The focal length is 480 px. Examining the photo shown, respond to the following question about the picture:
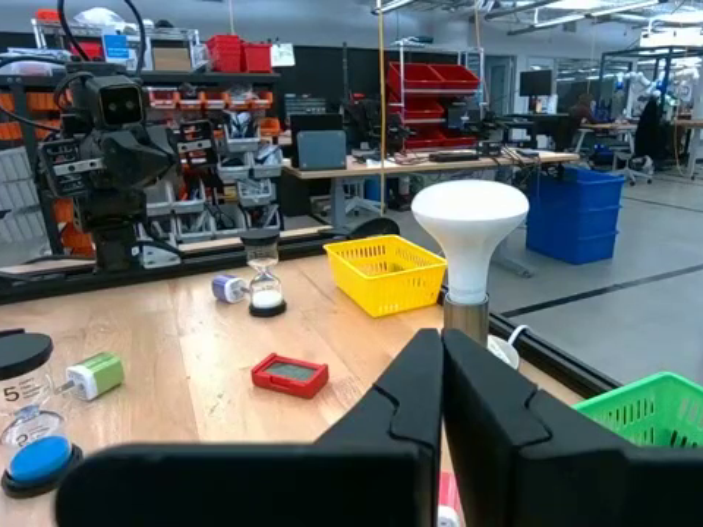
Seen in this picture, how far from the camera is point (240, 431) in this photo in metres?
0.382

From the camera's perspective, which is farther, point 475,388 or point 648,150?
point 648,150

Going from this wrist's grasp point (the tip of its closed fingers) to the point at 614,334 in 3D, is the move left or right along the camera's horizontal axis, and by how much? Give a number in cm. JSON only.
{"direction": "right", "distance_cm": 126.7}

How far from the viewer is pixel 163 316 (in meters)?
0.600

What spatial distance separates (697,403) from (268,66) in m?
2.263

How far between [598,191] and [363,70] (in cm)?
249.3

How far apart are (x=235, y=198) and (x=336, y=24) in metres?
2.862

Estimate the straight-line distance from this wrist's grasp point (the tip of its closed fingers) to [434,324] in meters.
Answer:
0.443

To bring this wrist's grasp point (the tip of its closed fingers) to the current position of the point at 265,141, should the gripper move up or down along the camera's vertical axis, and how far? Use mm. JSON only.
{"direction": "up", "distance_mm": 595}

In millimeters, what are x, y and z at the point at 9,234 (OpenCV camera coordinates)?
(-1734, -145, 2559)

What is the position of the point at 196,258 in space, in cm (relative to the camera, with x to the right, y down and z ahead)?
(-23.6, -0.8, 75.4)

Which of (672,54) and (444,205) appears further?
(672,54)

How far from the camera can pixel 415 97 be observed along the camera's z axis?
4.524m

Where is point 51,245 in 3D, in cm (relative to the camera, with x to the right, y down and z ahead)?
(-147.4, -9.0, 246.9)

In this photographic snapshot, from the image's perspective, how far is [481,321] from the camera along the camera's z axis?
40.4cm

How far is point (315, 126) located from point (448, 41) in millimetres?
3210

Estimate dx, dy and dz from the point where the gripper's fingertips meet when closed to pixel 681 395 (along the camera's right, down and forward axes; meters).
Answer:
(0.207, 0.072, 0.198)

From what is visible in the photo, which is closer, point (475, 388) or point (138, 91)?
point (475, 388)

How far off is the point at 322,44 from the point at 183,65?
2.539m

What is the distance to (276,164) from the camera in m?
2.278

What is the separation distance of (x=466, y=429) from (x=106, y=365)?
440 mm

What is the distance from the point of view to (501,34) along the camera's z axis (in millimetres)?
4817

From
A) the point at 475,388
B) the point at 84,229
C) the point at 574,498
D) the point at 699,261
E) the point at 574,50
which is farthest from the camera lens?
the point at 574,50

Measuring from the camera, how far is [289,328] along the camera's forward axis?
55.2cm

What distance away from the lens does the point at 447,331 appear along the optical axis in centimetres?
10.3

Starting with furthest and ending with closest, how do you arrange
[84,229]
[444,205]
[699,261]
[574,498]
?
[699,261], [84,229], [444,205], [574,498]

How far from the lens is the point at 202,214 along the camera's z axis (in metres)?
2.353
